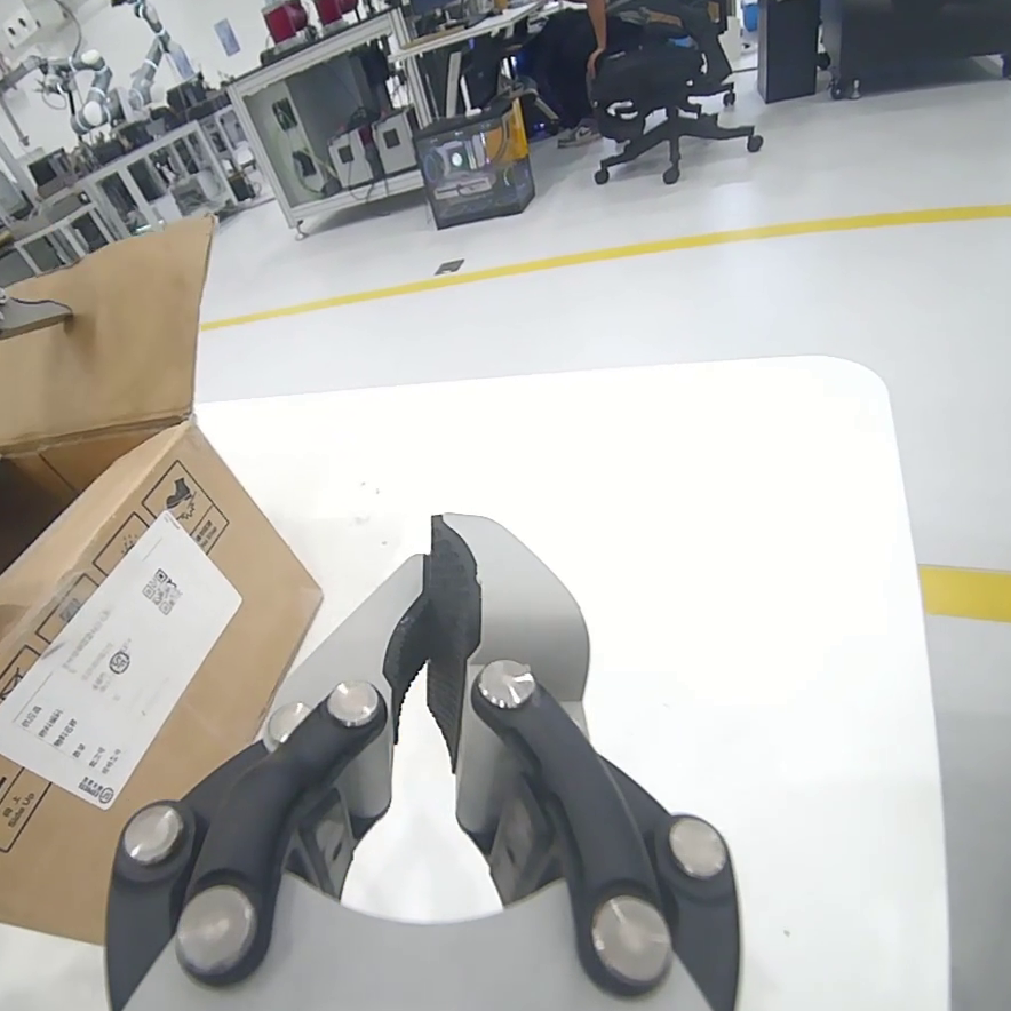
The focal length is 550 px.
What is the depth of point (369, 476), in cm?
48.1
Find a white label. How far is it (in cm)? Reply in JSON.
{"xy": [108, 651], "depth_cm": 24.4}
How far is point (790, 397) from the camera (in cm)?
37.8
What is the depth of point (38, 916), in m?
0.21
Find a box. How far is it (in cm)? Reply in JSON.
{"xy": [103, 570], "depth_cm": 24.4}
